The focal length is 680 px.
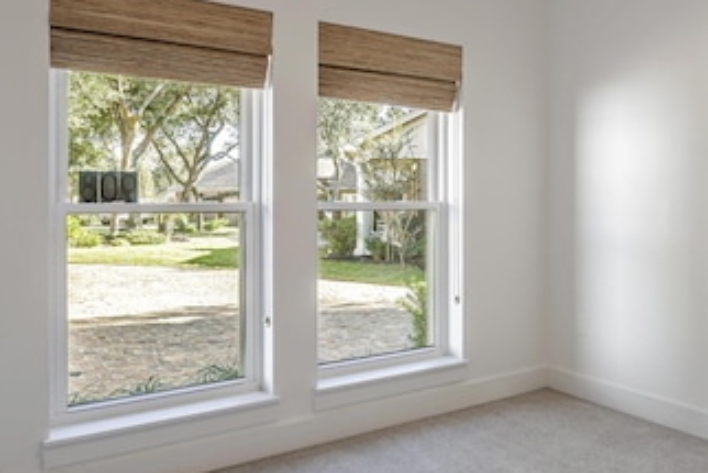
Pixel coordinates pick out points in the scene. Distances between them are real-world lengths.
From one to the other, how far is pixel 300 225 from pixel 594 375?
2014 millimetres

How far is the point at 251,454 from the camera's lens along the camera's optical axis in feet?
11.3

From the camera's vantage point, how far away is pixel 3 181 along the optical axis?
2928mm

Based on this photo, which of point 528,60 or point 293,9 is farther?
point 528,60

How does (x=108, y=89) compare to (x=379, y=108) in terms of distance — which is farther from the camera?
(x=379, y=108)

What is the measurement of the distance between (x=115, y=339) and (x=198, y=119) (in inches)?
42.6

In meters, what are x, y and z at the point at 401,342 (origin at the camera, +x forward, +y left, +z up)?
(4.09, -0.30, -0.62)

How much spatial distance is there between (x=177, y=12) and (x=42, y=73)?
24.1 inches

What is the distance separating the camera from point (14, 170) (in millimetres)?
2945

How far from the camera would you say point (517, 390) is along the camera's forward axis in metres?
4.27

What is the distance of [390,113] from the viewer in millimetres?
3994

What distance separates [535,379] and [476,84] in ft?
6.31

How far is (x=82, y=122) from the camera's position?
3226 millimetres

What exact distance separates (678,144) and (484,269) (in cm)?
137

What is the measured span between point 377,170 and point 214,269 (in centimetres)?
107

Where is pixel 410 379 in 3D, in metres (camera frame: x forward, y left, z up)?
(3.87, -0.33, -0.80)

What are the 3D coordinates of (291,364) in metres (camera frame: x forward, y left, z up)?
(3.55, 0.29, -0.63)

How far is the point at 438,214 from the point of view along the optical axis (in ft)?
13.7

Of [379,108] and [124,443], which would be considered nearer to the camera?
[124,443]

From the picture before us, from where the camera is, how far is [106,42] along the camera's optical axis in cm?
311

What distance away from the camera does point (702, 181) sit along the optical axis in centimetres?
332
